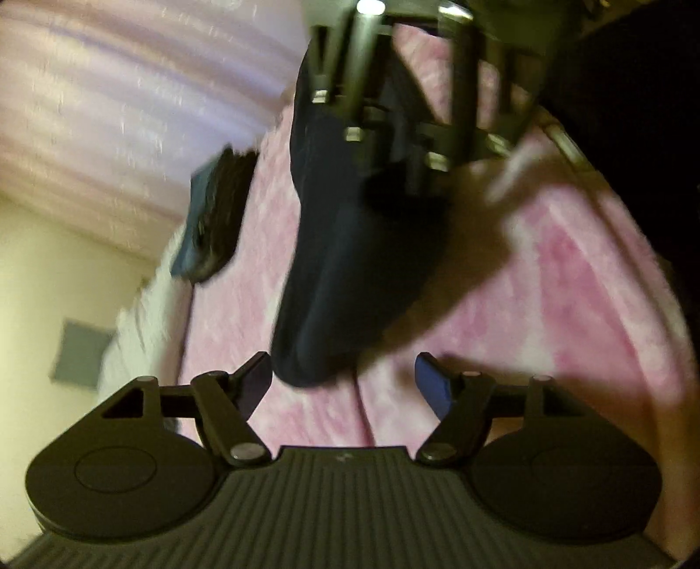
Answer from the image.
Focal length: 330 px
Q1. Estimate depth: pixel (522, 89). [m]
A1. 0.102 metres.

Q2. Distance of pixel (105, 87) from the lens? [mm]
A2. 949 millimetres.

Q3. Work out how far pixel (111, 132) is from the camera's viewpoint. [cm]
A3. 115.7 centimetres.

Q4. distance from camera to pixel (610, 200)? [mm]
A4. 110 millimetres.

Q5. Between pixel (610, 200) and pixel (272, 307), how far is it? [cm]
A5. 36.5 centimetres.

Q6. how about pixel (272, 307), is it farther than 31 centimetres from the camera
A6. Yes.

